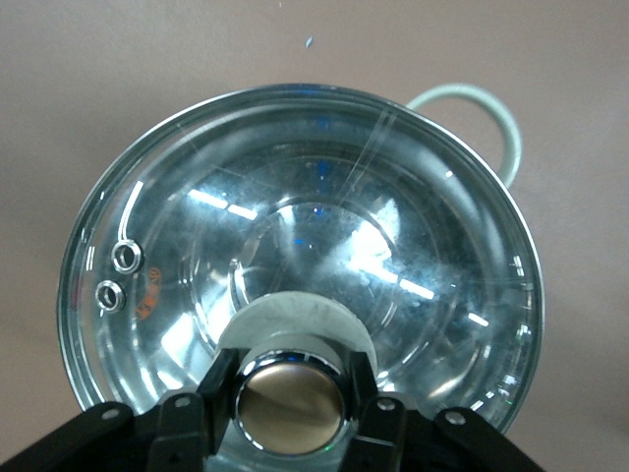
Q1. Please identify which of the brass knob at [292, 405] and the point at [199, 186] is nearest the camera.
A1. the brass knob at [292, 405]

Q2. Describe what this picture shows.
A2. A black gripper is at the round knob of a clear glass lid, which rests over a pale handled object on a plain brownish surface.

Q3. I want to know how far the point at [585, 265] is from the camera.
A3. 325 mm

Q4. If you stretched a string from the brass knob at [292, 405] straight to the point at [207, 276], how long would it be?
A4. 98 mm

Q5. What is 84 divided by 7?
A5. 84 divided by 7 is 12.

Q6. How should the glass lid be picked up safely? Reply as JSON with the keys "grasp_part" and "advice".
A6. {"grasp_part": "knob", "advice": "Grip the knob firmly, lift straight up slowly, and avoid knocking the glass against anything."}

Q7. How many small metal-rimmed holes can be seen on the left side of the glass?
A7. There are two small metal-rimmed holes.

